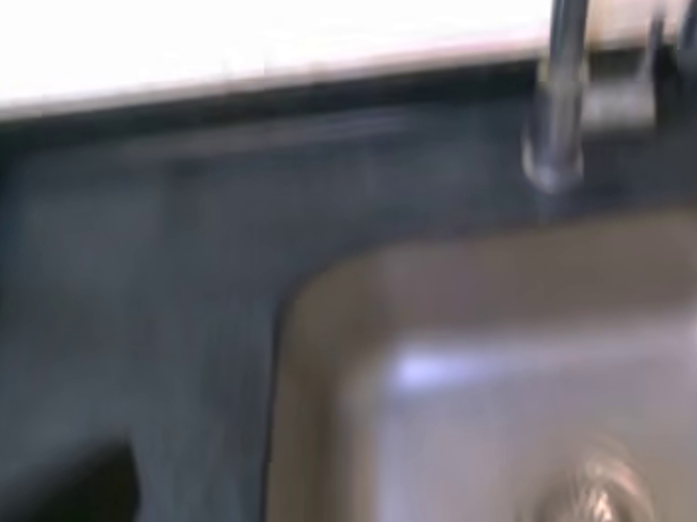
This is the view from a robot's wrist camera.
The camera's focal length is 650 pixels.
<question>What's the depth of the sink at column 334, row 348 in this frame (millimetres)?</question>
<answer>451 mm</answer>
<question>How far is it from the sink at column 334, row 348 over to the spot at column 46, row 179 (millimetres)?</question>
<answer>297 mm</answer>
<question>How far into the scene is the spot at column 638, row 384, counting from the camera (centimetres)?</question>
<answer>39.4 cm</answer>
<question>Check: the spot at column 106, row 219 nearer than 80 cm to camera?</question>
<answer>Yes</answer>
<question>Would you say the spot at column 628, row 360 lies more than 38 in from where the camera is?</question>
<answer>No</answer>
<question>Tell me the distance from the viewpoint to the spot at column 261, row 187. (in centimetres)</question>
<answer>53.7 cm</answer>
